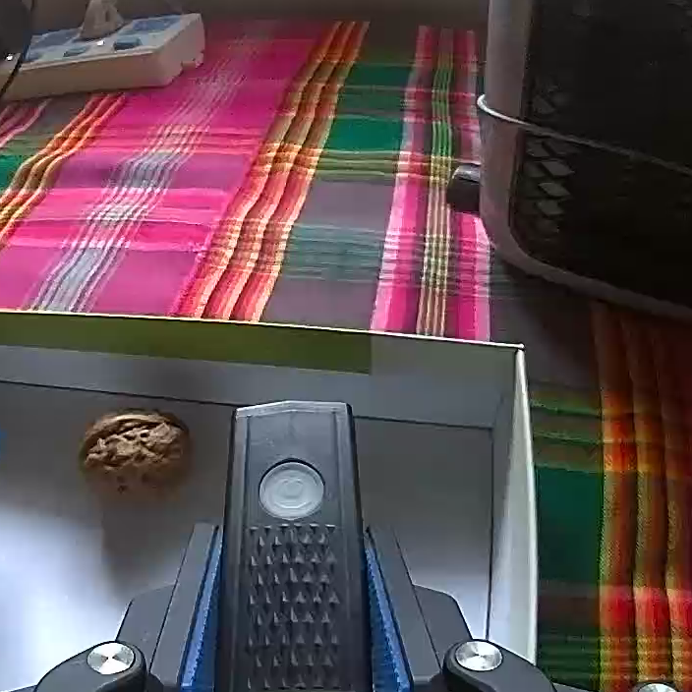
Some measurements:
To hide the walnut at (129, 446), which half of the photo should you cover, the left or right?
left
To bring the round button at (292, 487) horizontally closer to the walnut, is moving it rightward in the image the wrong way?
yes
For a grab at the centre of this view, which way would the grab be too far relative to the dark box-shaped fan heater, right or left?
left
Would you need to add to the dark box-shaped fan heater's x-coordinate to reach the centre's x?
no
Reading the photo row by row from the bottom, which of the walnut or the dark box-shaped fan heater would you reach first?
the walnut
